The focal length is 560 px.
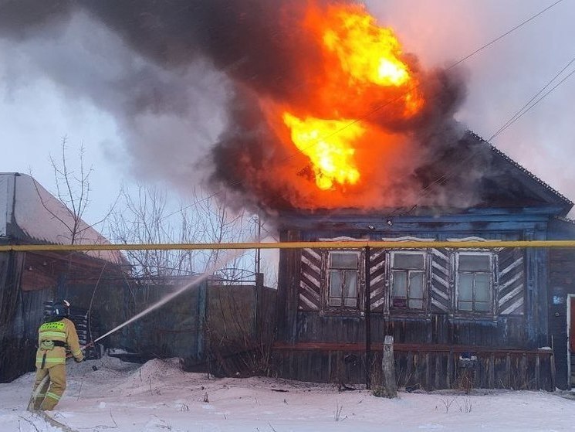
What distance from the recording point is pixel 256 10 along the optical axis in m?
12.4

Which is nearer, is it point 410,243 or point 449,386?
point 410,243

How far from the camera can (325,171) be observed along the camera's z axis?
12360mm

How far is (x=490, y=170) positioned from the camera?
12.1 meters

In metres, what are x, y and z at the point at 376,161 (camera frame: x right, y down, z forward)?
(1.97, -1.22, 12.35)

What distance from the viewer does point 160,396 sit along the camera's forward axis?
878 cm

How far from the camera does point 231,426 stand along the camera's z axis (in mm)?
6226

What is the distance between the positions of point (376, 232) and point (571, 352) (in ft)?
16.2

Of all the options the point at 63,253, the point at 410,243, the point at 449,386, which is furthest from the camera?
the point at 63,253

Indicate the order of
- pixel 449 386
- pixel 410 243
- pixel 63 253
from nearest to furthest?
1. pixel 410 243
2. pixel 449 386
3. pixel 63 253

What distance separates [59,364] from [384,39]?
29.2ft

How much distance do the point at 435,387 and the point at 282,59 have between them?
7740 mm

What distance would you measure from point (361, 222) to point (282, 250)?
74.3 inches

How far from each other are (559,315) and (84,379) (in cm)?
987

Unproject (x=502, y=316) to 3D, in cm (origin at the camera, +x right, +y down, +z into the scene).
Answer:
(459, 214, 1186)

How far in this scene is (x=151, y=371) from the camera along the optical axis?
10.4 m

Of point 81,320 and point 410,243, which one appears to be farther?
point 81,320

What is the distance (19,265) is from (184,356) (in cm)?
394

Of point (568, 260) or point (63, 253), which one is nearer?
point (568, 260)

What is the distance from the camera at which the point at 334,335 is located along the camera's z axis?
12.4 metres

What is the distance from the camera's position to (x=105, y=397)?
898 cm

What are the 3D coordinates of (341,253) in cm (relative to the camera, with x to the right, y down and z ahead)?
(124, 87, 1272)

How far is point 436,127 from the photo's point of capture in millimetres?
12573
